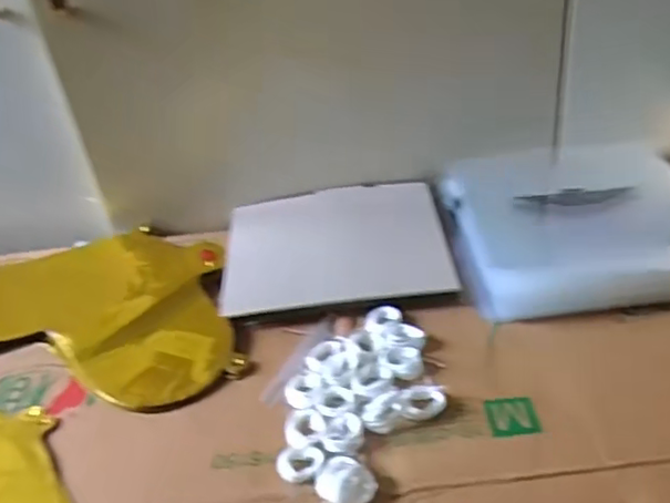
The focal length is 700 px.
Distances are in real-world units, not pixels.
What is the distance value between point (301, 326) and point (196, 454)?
141 mm

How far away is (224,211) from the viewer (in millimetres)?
727

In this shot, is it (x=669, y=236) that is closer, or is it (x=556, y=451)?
(x=556, y=451)

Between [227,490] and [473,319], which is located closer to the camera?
[227,490]

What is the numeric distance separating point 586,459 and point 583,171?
341 mm

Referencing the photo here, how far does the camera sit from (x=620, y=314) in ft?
1.784

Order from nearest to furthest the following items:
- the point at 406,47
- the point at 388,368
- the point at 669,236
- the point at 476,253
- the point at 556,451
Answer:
the point at 556,451
the point at 388,368
the point at 476,253
the point at 669,236
the point at 406,47

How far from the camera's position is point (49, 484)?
46.0cm

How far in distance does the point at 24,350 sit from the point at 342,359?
0.279 meters

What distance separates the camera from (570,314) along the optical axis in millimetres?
551

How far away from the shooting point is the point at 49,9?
59.0 centimetres

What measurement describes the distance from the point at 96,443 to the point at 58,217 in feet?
3.991

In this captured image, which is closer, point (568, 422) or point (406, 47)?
point (568, 422)

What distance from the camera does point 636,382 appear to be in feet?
1.585

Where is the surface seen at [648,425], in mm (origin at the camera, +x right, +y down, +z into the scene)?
(204, 113, 453)

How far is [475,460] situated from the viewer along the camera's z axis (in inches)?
17.44

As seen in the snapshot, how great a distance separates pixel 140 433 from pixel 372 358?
0.176 meters

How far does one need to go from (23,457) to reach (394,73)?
0.525 meters

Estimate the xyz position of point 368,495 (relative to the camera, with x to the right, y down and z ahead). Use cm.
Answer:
(2.0, 14.9, 42.5)

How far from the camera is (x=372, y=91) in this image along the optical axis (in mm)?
763

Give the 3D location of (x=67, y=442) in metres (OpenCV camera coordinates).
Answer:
(-0.192, 0.137, 0.498)

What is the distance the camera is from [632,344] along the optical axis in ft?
1.679

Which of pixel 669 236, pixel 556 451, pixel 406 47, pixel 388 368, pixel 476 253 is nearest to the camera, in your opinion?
pixel 556 451
